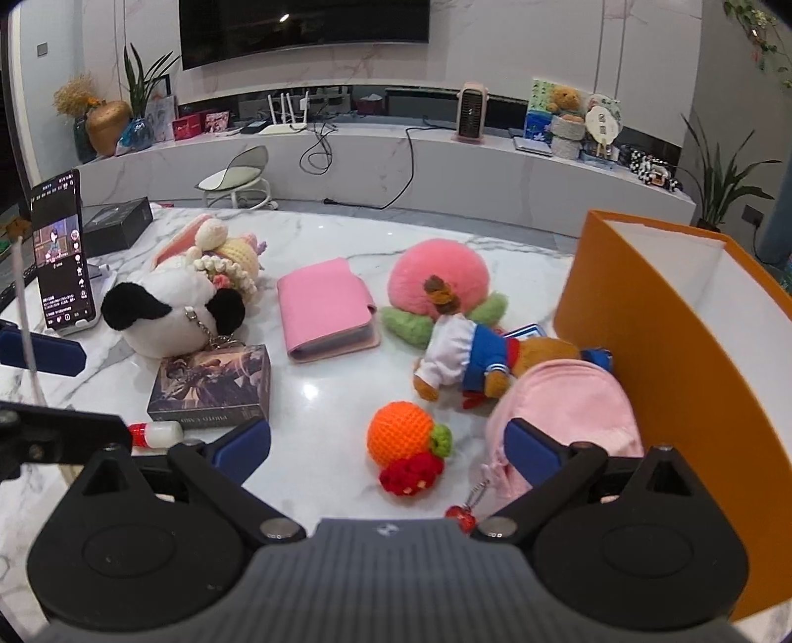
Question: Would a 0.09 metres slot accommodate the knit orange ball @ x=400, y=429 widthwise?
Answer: Yes

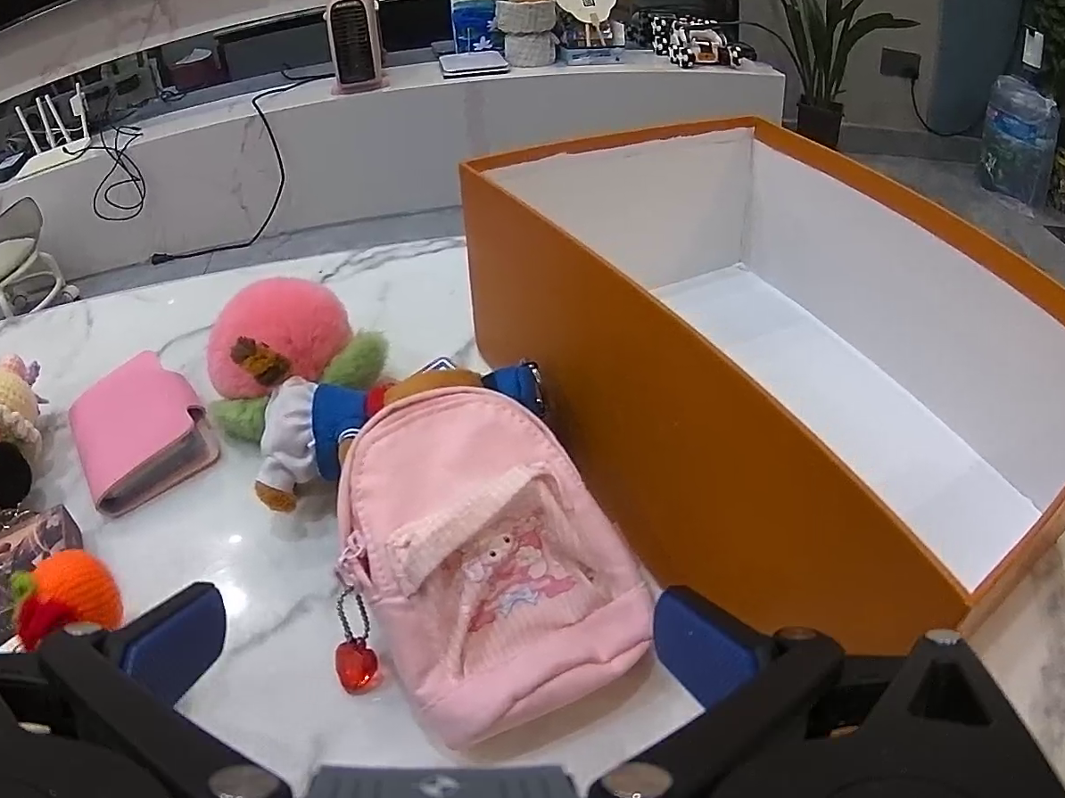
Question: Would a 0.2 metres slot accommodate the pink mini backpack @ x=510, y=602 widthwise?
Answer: Yes

